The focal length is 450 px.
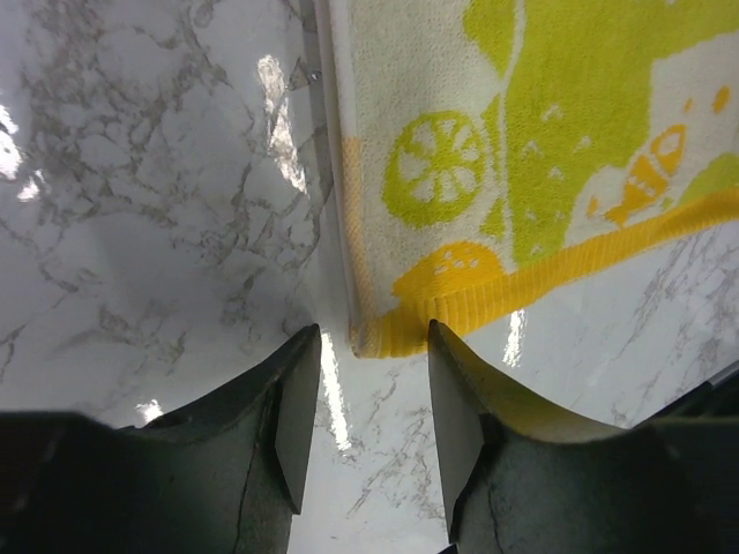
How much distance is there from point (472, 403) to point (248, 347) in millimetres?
81

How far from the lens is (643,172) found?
7.42 inches

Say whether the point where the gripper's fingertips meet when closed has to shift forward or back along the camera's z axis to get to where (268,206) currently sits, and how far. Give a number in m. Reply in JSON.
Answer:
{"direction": "back", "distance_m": 0.025}

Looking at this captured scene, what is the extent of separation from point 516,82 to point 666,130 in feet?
0.29

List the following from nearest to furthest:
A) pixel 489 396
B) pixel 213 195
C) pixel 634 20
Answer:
pixel 489 396 < pixel 213 195 < pixel 634 20

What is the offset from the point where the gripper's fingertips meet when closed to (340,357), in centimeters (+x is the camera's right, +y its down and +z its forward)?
(-1.1, 1.0, 1.4)

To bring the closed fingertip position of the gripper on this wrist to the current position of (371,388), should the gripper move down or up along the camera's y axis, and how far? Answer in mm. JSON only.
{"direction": "down", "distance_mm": 25}

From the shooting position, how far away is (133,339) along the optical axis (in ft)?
0.40

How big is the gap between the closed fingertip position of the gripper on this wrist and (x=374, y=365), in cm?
2.8

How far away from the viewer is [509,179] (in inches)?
6.06

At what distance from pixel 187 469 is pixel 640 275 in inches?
10.02

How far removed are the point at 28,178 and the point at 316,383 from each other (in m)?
0.09

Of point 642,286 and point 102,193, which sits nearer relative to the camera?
point 102,193

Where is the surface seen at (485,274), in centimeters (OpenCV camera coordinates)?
(4.1, -0.2, 17.0)

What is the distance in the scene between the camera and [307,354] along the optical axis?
0.411 ft

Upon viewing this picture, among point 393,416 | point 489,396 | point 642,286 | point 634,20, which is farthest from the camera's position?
point 642,286

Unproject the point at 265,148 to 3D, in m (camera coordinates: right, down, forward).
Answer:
(-0.029, -0.034, 0.116)

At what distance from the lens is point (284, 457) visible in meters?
0.09

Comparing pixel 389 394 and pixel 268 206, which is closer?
pixel 268 206

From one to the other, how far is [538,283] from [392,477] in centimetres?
11.4

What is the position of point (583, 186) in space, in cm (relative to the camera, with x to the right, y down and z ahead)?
(8.0, -3.6, 17.4)

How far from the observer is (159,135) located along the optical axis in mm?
103

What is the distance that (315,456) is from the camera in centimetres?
18.2

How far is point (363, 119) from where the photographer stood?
0.12 m

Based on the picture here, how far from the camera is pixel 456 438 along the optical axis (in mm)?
93

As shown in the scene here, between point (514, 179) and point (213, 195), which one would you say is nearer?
point (213, 195)

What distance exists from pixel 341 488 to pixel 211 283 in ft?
0.40
